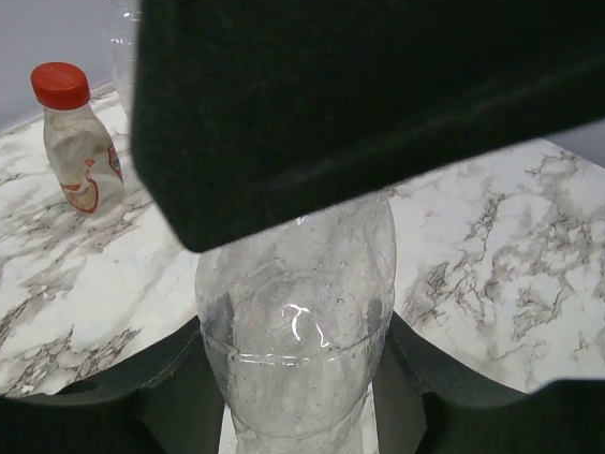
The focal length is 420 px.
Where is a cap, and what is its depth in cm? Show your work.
Pixel: (60, 84)
Edges: (60, 62), (60, 110)
Apparent size = 110 − 62 = 48 px
Real size ≈ 4.0 cm
Distance = focal length × real size / apparent size = 420 × 4.0 / 48 = 35.0 cm
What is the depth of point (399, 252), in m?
0.447
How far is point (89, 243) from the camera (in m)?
0.417
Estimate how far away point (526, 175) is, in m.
0.544
